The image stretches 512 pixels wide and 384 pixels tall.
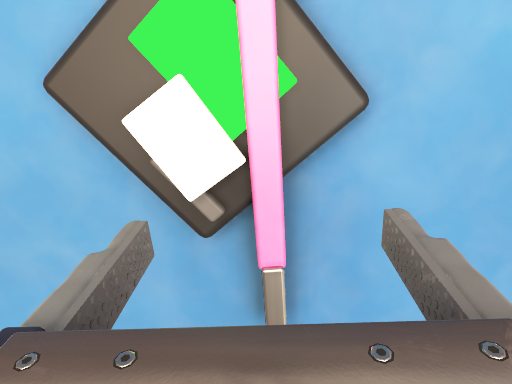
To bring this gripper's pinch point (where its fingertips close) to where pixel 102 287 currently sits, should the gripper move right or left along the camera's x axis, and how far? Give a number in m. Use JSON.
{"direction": "left", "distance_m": 0.058}

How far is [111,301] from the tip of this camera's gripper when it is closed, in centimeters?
7.2

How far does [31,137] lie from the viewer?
0.254 m

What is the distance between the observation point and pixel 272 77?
202mm

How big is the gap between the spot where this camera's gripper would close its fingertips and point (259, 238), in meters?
0.089

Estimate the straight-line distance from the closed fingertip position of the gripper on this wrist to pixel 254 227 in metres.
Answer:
0.112

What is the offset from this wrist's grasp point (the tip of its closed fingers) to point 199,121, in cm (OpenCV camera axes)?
(-4.0, -6.5, 5.4)

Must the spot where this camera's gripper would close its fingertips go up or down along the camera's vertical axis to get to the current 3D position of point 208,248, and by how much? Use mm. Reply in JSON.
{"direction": "down", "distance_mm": 28}

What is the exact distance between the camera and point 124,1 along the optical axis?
202mm

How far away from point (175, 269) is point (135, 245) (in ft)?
0.498

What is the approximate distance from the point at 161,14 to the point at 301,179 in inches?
5.67

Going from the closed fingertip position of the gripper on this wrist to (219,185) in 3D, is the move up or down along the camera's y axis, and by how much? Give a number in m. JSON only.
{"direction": "up", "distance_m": 0.024}

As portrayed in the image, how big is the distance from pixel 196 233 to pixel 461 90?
0.221 meters

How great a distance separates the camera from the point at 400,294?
0.292m

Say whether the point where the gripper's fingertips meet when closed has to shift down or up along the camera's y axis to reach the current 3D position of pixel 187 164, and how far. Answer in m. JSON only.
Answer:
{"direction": "up", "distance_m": 0.038}

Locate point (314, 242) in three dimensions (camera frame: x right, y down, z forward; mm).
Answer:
(48, 41, 277)

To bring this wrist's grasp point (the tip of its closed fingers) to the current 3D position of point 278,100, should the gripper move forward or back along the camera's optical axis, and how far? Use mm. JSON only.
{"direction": "forward", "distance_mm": 47}

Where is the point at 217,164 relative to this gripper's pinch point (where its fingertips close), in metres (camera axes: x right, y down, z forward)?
(-0.030, -0.038, 0.063)

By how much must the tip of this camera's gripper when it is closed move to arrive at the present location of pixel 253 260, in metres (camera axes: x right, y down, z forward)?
(-0.006, 0.038, 0.122)

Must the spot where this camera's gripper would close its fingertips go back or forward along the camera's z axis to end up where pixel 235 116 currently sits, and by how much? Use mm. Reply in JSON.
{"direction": "forward", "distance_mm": 58}
